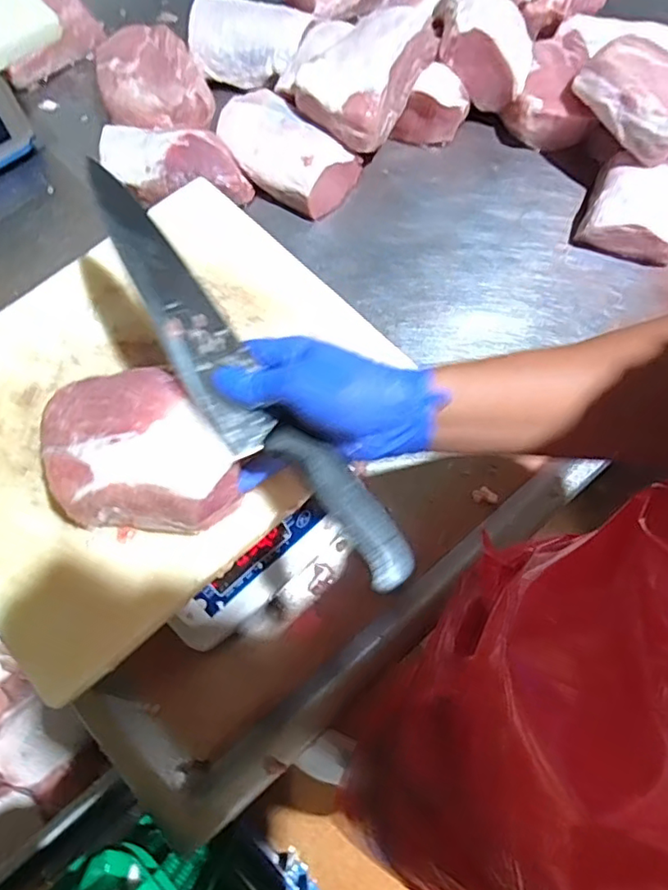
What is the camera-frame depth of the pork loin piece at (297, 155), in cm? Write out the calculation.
Edges: (222, 108), (344, 201)
Real span across the view ≈ 20.2 cm
Span in pixels = sqrt((344 - 222)^2 + (201 - 108)^2) = 153 px
Focal length ≈ 580 px
Distance = focal length * real span / span in pixels = 580 * 20.2 / 153 = 76.6 cm
